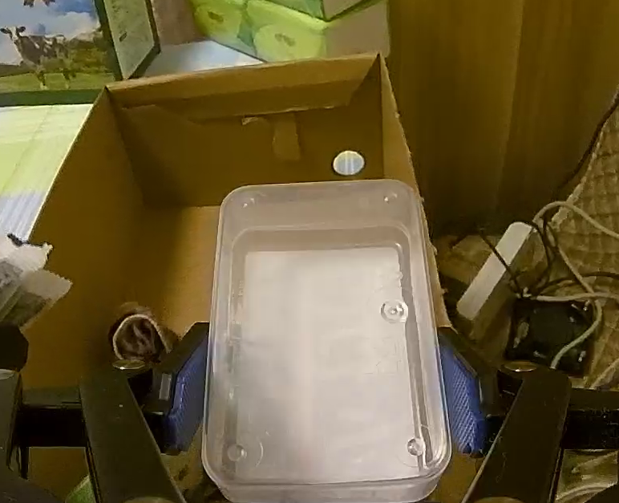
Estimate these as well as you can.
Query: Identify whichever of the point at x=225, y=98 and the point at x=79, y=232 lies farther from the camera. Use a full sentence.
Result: Given the point at x=225, y=98 and the point at x=79, y=232, the farther one from the lens is the point at x=225, y=98.
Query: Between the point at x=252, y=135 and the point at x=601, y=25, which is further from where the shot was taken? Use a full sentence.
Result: Comparing the point at x=601, y=25 with the point at x=252, y=135, the object at greater depth is the point at x=601, y=25.
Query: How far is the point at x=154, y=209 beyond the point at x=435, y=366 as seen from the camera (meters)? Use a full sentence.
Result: With the point at x=435, y=366 set to zero depth, the point at x=154, y=209 sits at 0.391 m.
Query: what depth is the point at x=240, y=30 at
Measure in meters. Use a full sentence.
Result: The depth at the point at x=240, y=30 is 0.686 m.
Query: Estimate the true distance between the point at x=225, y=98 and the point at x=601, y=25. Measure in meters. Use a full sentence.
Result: Measured in 3D, the distance from the point at x=225, y=98 to the point at x=601, y=25 is 0.640 m.
